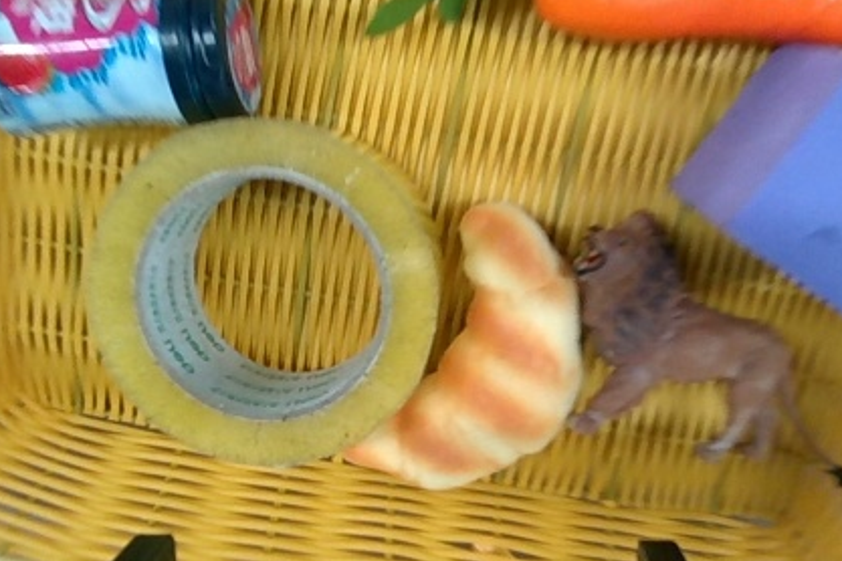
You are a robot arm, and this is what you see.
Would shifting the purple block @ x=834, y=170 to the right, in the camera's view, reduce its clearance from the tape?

No

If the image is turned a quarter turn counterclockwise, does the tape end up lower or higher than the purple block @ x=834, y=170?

Lower

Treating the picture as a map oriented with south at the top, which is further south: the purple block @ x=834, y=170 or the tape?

The purple block

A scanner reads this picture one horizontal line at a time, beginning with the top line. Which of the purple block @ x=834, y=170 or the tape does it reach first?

The purple block

